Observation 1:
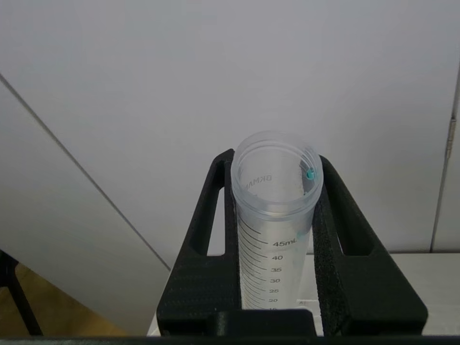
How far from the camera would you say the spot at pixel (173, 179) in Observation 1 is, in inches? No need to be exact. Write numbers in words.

Fifteen inches.

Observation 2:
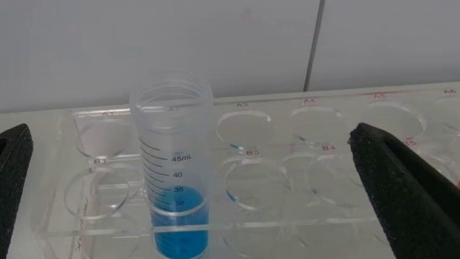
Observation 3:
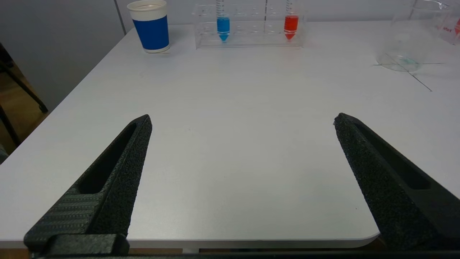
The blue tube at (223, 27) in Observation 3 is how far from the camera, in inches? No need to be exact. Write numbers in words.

Twenty-one inches.

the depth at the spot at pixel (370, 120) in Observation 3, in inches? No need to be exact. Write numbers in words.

Thirteen inches.

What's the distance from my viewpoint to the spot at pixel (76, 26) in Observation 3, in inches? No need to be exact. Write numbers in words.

Twenty-nine inches.

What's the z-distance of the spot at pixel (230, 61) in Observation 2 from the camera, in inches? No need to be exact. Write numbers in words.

Thirteen inches.

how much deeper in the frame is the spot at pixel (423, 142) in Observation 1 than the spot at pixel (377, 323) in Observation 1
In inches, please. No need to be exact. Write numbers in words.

Nine inches.

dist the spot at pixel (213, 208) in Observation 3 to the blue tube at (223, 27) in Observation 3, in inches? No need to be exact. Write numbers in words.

Seventeen inches.

